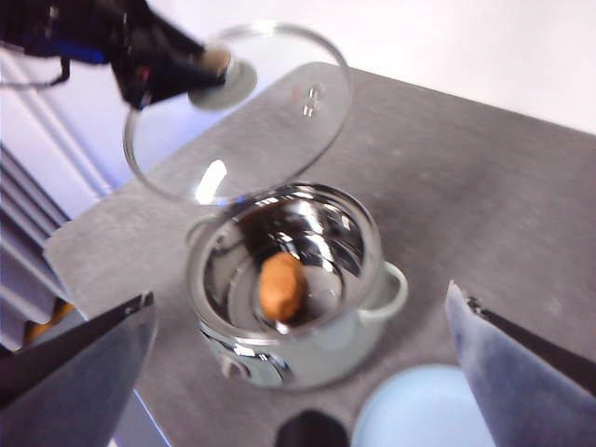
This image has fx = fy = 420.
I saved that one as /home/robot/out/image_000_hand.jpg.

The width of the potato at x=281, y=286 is 2.3 inches.
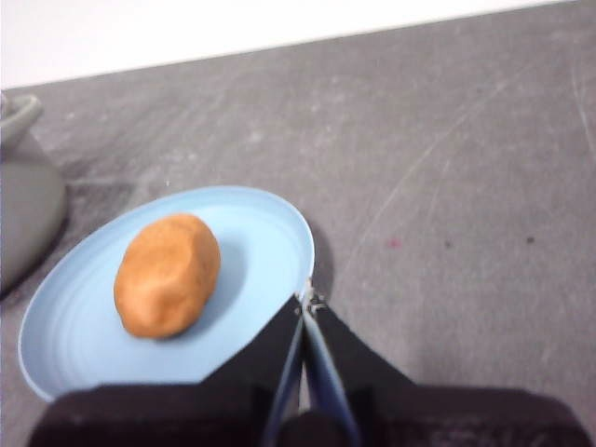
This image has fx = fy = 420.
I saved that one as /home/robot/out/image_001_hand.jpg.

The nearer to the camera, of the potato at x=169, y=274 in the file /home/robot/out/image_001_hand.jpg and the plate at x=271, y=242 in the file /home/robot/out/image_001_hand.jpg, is the potato.
